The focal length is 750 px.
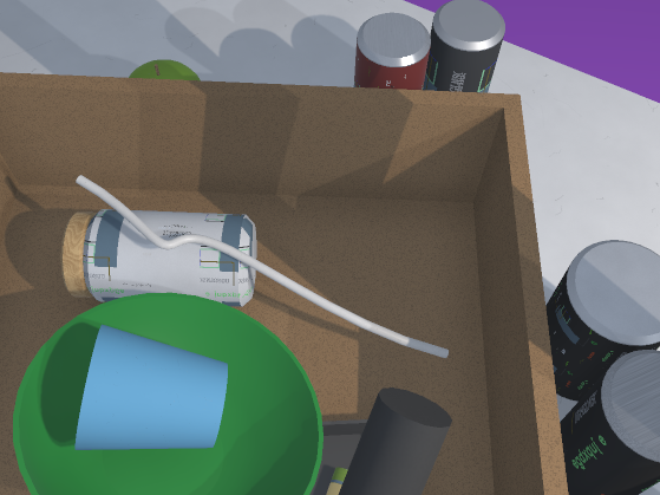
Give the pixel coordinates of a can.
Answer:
(609, 311)

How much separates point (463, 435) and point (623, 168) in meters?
0.286

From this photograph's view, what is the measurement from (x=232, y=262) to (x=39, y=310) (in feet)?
0.529

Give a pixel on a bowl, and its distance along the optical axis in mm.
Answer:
(172, 484), 455 mm

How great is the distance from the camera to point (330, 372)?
0.541 m

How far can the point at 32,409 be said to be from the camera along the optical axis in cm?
42.0

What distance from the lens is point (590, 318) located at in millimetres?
449

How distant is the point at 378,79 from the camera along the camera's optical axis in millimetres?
538

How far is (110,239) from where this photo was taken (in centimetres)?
51.8

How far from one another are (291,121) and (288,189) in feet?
0.280

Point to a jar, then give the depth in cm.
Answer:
(143, 266), 51.6 cm

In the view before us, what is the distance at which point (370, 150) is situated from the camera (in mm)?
566

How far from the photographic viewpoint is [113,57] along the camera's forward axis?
0.700 m

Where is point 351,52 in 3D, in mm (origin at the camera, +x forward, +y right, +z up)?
(709, 20, 184)

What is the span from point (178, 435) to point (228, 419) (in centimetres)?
7.6

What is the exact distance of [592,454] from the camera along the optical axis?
43.9 cm

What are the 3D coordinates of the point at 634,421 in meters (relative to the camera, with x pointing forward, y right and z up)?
(0.403, 0.166, -0.095)
